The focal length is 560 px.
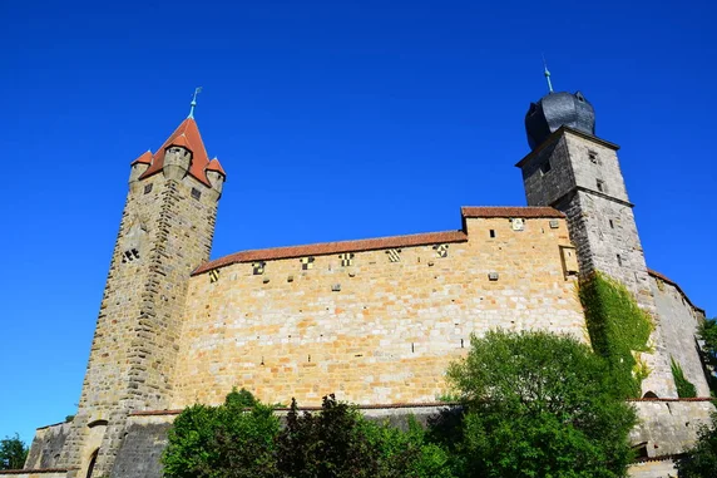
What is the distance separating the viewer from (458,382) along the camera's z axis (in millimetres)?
19347

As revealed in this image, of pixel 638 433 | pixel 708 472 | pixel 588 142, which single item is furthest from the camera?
pixel 588 142

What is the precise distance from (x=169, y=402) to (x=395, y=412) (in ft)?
36.1

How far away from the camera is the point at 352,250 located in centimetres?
2747

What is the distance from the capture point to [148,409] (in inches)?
955

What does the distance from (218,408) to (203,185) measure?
14468 millimetres

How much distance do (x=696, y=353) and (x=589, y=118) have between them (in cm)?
1389

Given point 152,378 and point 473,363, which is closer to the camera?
point 473,363

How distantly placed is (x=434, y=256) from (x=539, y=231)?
5.29 meters

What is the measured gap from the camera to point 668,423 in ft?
68.7

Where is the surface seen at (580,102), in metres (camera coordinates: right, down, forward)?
(12.55, -7.70, 31.39)

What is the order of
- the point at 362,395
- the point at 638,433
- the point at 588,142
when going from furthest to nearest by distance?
the point at 588,142, the point at 362,395, the point at 638,433

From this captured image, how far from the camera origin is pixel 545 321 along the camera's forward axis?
24.7 meters

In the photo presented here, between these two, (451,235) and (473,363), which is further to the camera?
(451,235)

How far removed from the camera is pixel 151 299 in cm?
2615

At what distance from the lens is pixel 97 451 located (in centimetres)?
2292

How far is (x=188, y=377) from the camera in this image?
2618 cm

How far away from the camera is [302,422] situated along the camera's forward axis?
1397cm

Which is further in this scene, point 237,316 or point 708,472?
point 237,316

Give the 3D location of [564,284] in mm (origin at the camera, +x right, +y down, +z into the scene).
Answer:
(9507, 2084, 25657)

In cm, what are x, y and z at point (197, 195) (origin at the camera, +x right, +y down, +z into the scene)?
(-869, -236, 3028)

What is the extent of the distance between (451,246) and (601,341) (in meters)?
7.76

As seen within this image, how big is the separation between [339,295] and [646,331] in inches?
537
